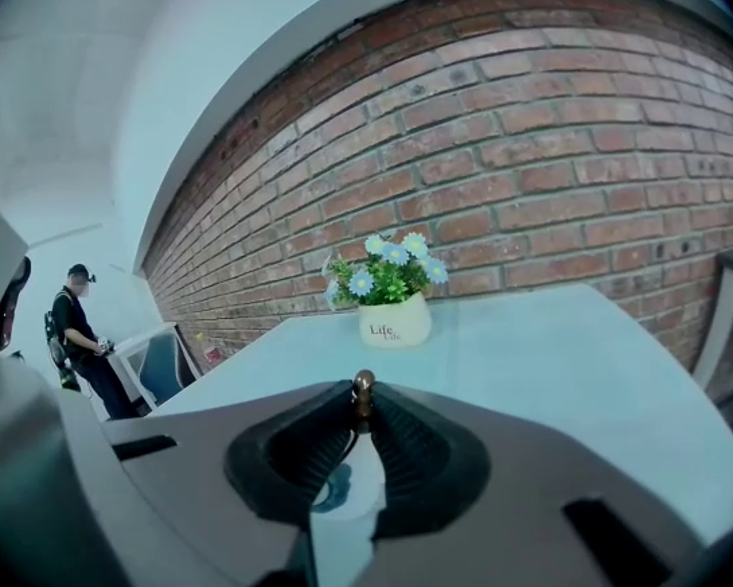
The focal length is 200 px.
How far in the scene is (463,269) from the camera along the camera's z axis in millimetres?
390

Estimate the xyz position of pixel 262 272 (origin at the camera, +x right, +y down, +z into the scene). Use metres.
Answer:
(-0.349, -0.069, 0.635)

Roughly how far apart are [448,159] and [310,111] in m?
0.35

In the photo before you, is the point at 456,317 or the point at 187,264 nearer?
the point at 456,317

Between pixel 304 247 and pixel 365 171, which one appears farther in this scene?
pixel 304 247

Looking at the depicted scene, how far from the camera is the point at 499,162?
290 millimetres

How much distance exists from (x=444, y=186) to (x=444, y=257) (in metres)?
0.14

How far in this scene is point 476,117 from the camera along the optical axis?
0.894 ft

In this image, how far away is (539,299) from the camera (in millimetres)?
313

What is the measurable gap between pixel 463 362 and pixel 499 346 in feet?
0.20

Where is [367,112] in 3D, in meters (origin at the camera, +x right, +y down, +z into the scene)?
(0.006, -0.380, 0.339)

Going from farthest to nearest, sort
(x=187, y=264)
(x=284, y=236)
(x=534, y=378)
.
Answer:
(x=187, y=264)
(x=284, y=236)
(x=534, y=378)

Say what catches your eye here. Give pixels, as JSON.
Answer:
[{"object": "person", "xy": [80, 337]}]

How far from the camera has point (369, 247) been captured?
297 millimetres

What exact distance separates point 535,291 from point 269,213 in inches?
27.32

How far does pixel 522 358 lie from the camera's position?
0.22 meters

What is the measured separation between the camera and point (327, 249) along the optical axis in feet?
1.64

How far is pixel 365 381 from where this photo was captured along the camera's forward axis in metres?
0.11
